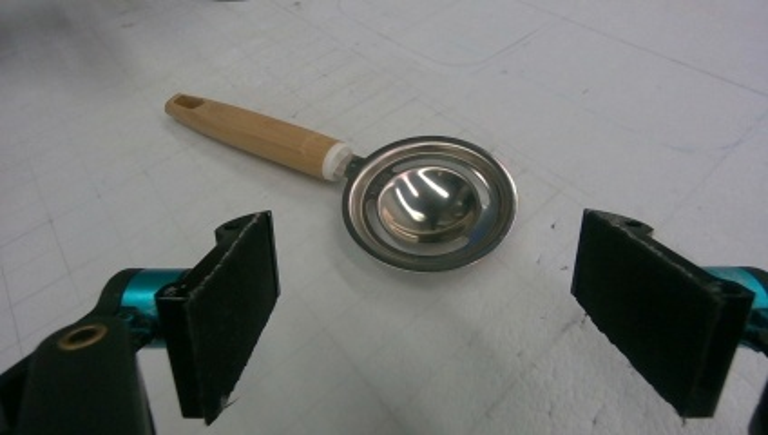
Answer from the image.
Q1. width check, the shiny round steel bowl vs 20 centimeters: is it wider
A1. no

